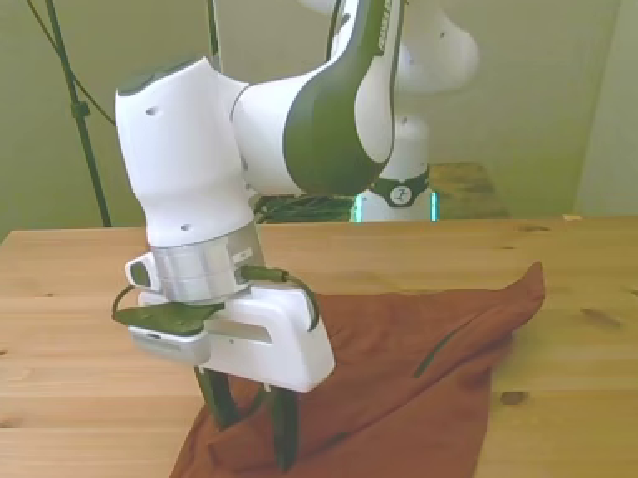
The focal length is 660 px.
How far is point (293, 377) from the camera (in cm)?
49.6
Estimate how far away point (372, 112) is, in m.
0.49
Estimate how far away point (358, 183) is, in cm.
50.8
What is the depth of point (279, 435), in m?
0.55
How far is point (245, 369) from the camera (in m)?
0.54
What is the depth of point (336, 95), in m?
0.48
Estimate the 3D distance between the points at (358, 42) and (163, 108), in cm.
16.6
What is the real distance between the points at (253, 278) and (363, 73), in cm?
17.6
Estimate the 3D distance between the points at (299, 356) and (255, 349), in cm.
4.7
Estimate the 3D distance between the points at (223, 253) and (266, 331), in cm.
6.8
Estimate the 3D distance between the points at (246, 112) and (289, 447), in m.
0.28
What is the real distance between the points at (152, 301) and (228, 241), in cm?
13.2
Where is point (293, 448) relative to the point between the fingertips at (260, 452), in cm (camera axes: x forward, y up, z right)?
-3.1, 1.1, 3.1
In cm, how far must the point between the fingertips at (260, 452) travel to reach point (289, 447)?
4.8
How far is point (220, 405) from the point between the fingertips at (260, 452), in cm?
5.6
